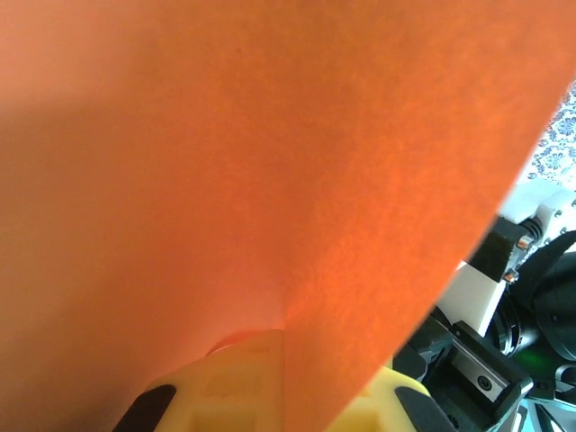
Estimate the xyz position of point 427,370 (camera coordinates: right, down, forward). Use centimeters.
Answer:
(5.2, 5.4, 12.7)

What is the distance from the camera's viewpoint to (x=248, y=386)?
6.7 centimetres

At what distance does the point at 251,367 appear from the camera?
7.1 cm

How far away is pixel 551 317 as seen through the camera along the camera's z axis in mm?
174

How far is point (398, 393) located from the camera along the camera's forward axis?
0.201 ft

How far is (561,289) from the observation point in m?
0.171

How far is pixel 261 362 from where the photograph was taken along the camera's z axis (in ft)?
0.238

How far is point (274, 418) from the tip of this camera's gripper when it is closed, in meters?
0.039

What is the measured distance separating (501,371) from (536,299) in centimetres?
6.5

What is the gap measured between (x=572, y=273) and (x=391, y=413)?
0.169 meters

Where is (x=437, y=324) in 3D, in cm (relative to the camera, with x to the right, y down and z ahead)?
(6.0, 4.1, 13.6)

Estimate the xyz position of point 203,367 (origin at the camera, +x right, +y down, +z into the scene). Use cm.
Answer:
(-1.6, 3.0, 7.0)

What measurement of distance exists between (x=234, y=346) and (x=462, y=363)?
0.103 meters

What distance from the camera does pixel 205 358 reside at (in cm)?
7.4

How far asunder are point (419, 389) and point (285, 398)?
2.5cm

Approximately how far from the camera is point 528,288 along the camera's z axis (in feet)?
0.587

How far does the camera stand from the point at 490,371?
0.135m

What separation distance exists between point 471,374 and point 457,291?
3.3 centimetres
